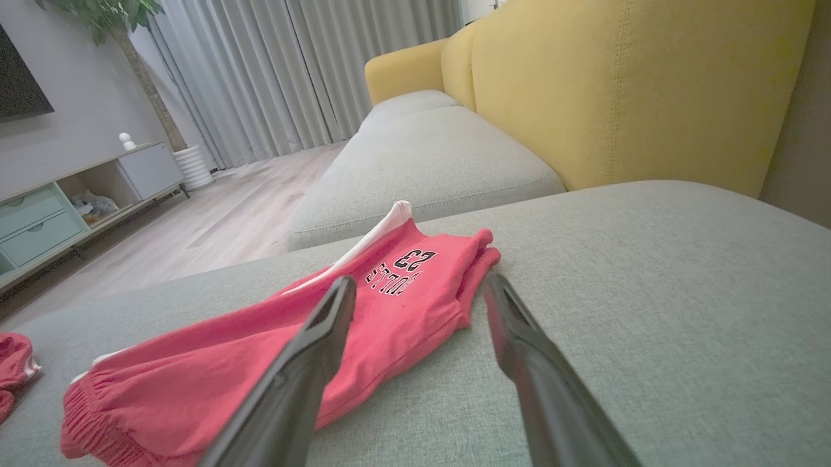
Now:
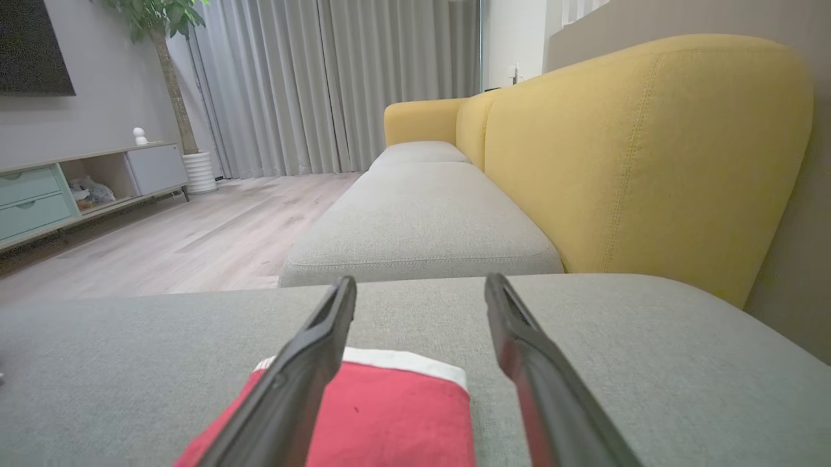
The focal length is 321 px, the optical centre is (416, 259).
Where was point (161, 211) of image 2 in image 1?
[166, 212]
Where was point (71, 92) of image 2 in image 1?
[49, 109]
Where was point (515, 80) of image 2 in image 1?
[496, 6]
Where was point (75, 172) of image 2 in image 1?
[74, 189]
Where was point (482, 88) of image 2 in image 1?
[462, 25]
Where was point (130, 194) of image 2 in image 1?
[132, 200]
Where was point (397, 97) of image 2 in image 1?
[376, 54]
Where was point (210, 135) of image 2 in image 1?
[195, 127]
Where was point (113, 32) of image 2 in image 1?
[76, 39]
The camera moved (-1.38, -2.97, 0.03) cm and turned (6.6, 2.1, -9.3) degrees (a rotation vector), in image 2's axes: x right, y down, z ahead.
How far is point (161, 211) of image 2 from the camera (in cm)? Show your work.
Match in image 1: (166, 212)
Lens distortion: small
Without the rotation = (166, 212) rotated by (-6.6, -2.1, 9.3) degrees = (159, 207)
Shift in y = 207 - 211 = -4 px, too small to triangulate
Depth by eye ≈ 238.4 cm
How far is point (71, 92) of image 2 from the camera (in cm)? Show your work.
Match in image 1: (49, 109)
Lens distortion: too large to triangulate
Depth by eye ≈ 195.0 cm
